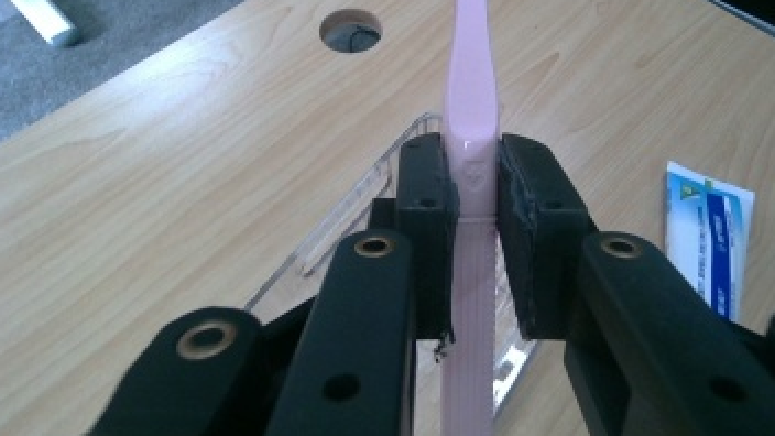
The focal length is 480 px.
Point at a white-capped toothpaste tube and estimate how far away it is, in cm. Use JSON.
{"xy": [710, 205], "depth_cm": 30.2}
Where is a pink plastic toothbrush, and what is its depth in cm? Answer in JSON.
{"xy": [470, 102], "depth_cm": 10.3}
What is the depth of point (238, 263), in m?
0.28
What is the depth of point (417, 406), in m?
0.25
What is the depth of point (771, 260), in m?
0.30
